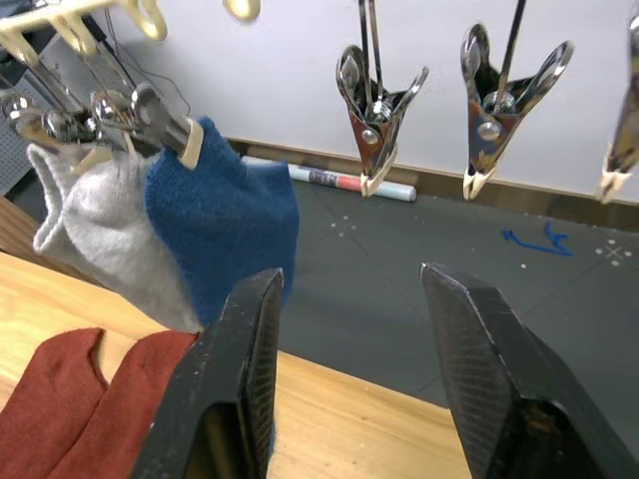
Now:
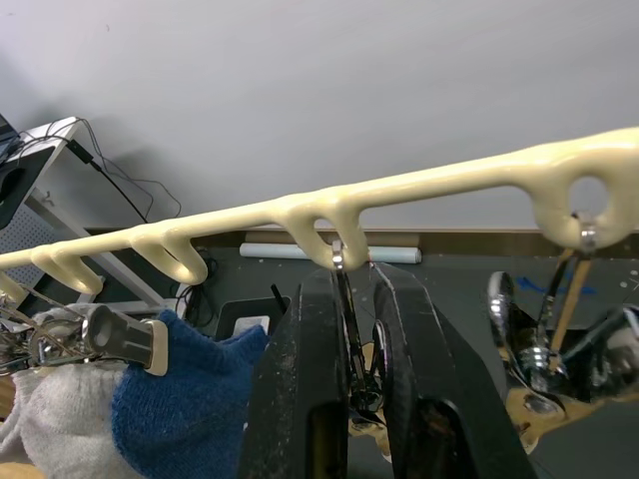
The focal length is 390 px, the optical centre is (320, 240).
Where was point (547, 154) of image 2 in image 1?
out of view
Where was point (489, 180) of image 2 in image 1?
out of view
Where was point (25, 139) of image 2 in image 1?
[35, 4]
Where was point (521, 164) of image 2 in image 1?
moved
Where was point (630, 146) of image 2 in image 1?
out of view
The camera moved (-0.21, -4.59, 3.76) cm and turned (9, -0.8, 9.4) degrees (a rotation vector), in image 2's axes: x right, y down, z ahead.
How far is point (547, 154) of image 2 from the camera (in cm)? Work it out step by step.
In image 1: out of view, so can't triangulate
Estimated depth ≈ 7.1 cm
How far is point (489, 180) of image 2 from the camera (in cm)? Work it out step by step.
In image 1: out of view, so can't triangulate
Estimated depth ≈ 7.2 cm
